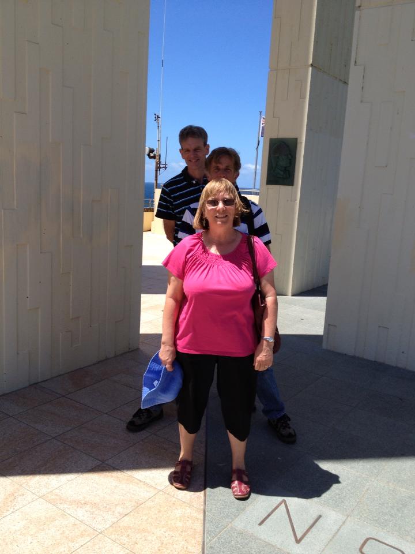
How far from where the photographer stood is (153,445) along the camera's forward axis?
3.19m

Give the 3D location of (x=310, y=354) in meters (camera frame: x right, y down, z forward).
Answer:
(1.04, 0.77, 5.08)

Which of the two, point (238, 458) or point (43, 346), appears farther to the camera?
point (43, 346)

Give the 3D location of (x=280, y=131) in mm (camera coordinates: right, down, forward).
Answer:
(1080, -2139, 7414)

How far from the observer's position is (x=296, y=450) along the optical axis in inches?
125

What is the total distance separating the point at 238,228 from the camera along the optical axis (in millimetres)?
2795

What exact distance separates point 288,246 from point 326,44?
297 cm

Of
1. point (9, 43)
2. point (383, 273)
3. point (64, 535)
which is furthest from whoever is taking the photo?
point (383, 273)

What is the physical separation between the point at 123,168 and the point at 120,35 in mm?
1090

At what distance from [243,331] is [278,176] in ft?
17.6

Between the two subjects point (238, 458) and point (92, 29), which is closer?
point (238, 458)

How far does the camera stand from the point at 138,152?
15.0 ft

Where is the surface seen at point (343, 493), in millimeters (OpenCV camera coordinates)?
(746, 1190, 2773)

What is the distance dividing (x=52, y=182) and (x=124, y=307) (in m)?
1.41

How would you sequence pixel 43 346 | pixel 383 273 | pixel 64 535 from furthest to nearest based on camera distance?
1. pixel 383 273
2. pixel 43 346
3. pixel 64 535

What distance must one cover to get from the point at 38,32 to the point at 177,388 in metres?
2.71

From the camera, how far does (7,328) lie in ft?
12.3

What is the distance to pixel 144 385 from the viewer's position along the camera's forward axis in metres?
2.78

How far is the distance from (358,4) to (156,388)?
4.01 m

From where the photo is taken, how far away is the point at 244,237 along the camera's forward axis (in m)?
2.62

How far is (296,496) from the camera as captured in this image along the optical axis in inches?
107

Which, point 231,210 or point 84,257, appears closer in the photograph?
point 231,210

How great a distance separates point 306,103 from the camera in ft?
23.6
